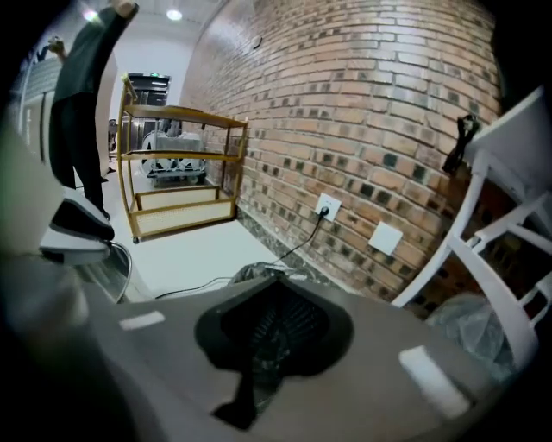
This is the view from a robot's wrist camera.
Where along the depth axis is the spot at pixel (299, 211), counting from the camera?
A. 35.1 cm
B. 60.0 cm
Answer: B.
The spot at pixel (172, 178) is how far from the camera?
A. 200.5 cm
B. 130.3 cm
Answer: B.
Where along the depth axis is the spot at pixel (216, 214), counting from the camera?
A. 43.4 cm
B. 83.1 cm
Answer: B.
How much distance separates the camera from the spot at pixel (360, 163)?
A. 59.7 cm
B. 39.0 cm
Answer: B.
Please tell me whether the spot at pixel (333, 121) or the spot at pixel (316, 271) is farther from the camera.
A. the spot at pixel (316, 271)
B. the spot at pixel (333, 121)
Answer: A.
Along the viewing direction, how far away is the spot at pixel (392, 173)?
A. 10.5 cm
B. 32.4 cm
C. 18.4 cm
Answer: B.
